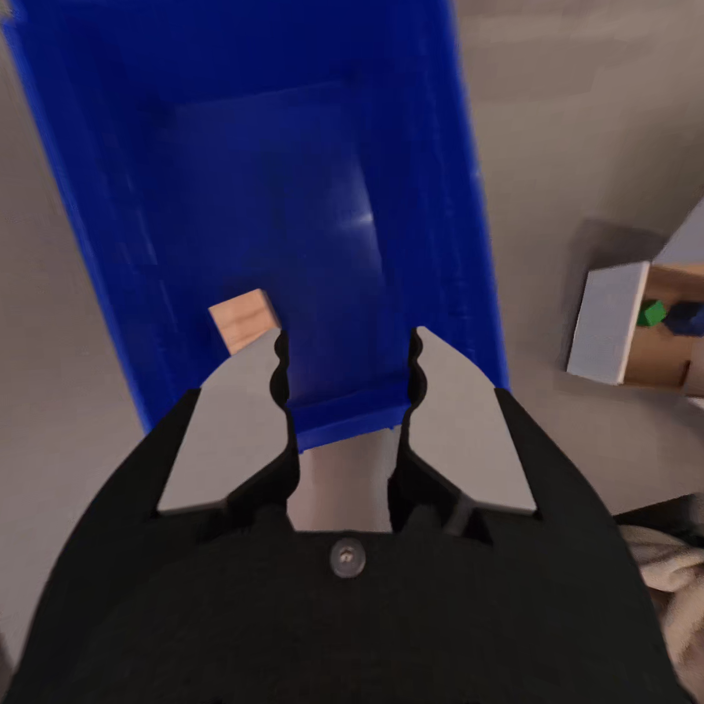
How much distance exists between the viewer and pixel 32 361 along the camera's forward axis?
24.1cm

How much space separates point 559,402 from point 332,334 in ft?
0.825

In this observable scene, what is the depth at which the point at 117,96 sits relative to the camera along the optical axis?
19.5 centimetres

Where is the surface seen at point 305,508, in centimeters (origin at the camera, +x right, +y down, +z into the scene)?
(-4.6, 15.4, 28.9)

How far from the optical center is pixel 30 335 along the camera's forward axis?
0.781 feet

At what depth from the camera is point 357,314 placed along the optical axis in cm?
27.0

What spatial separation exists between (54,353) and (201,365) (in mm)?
128

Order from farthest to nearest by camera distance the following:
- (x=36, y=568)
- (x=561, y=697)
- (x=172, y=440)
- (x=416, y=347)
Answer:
(x=36, y=568), (x=416, y=347), (x=172, y=440), (x=561, y=697)

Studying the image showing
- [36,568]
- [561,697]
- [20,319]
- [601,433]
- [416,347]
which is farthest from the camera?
[601,433]

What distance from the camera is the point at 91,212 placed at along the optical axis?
6.03 inches

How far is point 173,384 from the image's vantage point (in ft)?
0.624

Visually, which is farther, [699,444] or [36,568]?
[699,444]

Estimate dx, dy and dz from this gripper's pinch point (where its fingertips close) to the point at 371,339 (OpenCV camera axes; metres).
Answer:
(0.019, -0.002, 0.132)

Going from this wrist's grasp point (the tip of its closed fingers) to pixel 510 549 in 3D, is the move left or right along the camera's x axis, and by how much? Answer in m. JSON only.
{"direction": "right", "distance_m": 0.030}

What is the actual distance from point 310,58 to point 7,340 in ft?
1.053

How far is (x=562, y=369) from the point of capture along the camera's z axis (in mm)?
309

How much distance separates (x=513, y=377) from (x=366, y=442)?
0.164 m

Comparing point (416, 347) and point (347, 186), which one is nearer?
point (416, 347)

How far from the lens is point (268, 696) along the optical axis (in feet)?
0.119

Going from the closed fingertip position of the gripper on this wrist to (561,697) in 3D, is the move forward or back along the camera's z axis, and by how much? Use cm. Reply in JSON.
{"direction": "back", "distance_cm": 10.7}

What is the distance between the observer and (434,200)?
0.205 m

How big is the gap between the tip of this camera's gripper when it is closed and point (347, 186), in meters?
0.174

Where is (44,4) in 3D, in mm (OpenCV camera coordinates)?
(-154, -173, 147)

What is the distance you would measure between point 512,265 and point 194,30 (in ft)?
0.970

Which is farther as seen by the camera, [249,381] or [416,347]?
[416,347]

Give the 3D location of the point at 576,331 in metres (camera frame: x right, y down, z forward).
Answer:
(0.229, -0.021, 0.301)

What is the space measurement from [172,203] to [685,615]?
0.720m
